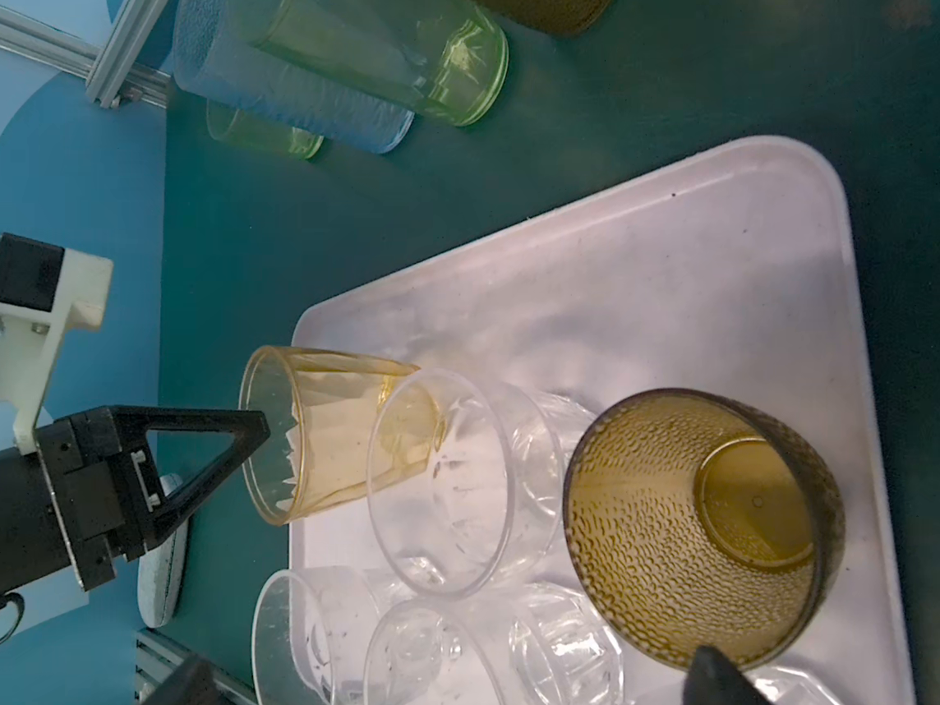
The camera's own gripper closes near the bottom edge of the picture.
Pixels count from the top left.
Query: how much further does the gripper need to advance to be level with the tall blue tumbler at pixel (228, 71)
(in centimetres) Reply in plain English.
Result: Something like 27.7cm.
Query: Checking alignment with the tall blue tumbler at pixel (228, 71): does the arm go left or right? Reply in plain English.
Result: Left, I think.
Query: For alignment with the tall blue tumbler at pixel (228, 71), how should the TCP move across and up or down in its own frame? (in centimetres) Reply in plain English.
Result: Shift 11.0cm to the left and 8.5cm up.
